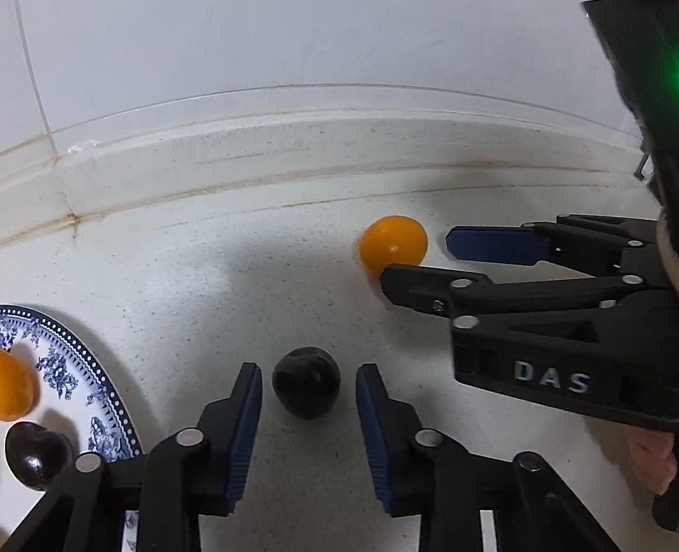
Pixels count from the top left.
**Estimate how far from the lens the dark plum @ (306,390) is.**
11.4 cm from the camera.

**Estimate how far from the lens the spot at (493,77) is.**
22.8 cm from the camera.

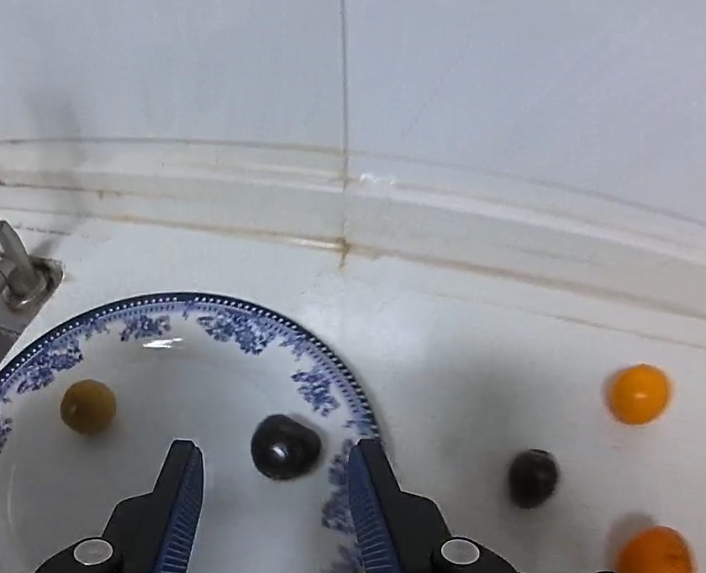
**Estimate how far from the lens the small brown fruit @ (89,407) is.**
21.6 cm from the camera.

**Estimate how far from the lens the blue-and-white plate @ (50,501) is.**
19.8 cm from the camera.

